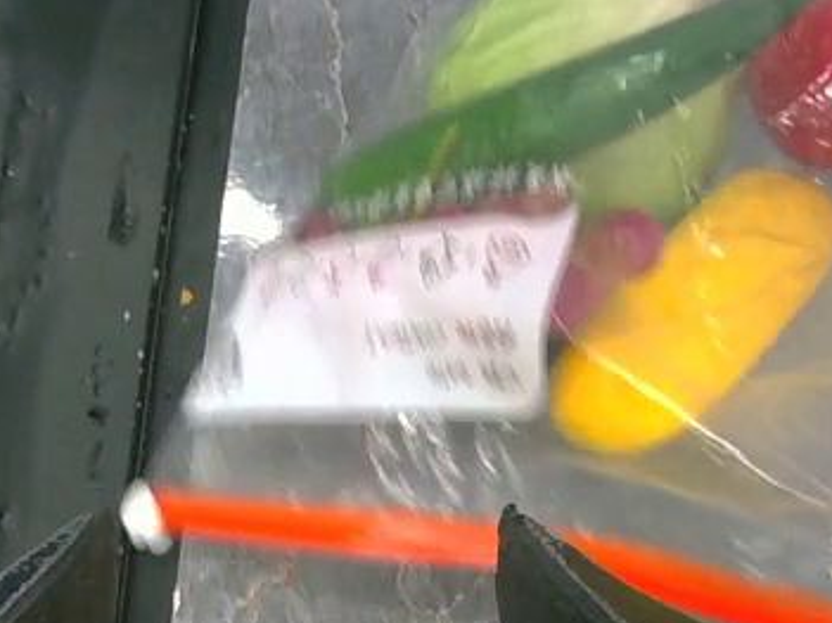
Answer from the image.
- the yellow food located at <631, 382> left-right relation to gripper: Right.
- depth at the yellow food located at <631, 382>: 286 mm.
